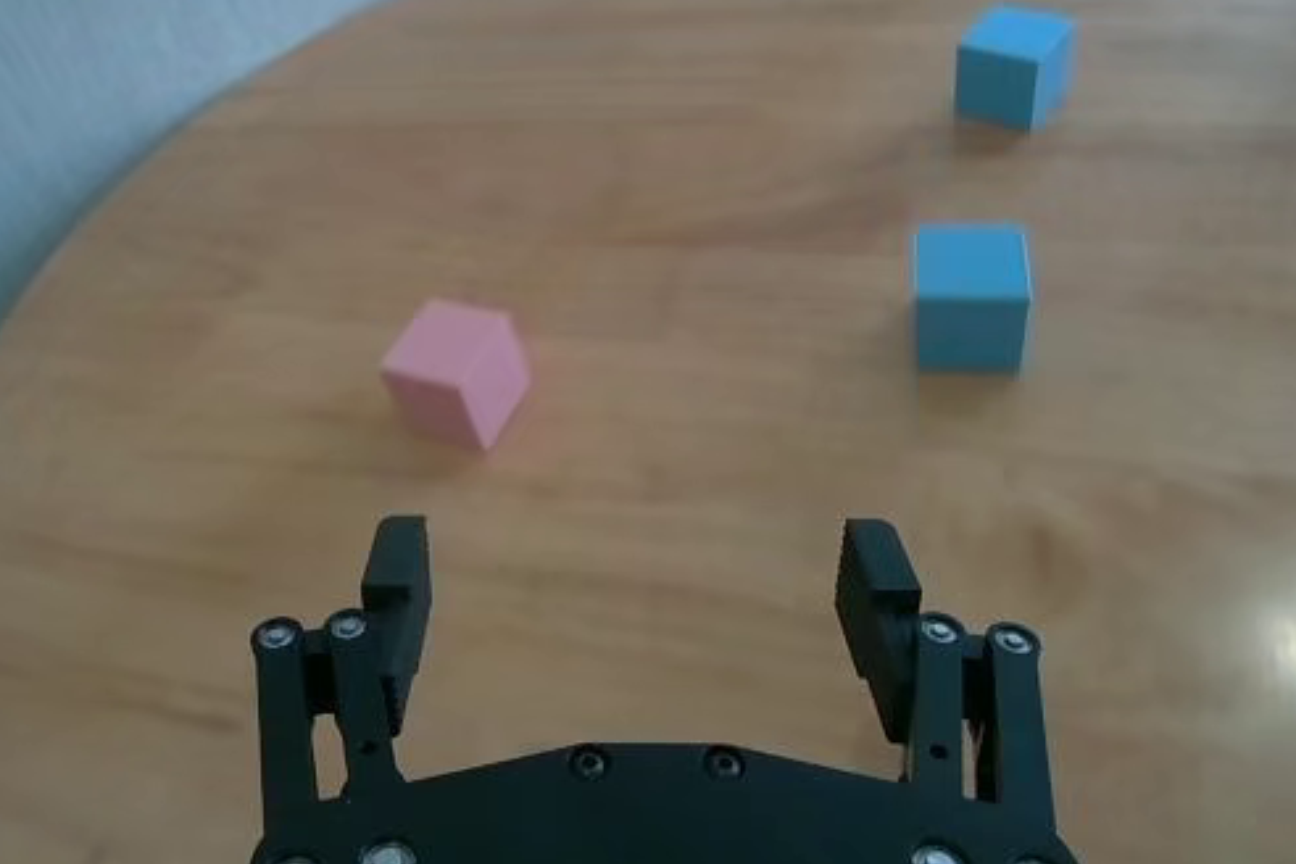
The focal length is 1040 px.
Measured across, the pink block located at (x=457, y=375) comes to 4.1 cm.
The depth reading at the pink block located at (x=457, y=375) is 29.7 cm.
